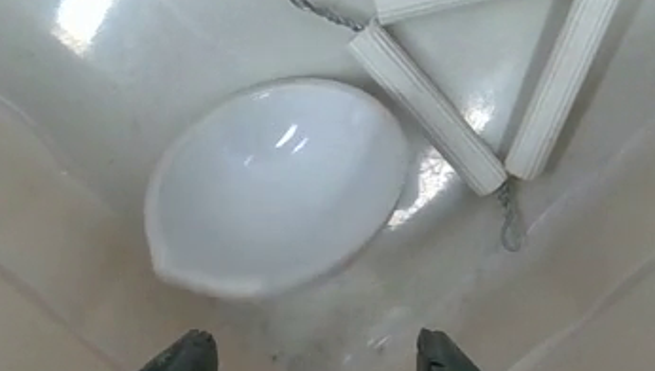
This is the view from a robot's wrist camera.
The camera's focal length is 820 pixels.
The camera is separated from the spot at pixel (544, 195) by 22.9cm.
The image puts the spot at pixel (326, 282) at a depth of 23.7cm.
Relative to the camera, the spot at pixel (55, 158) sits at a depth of 22.8cm.
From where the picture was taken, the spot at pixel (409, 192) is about 22.9cm away.
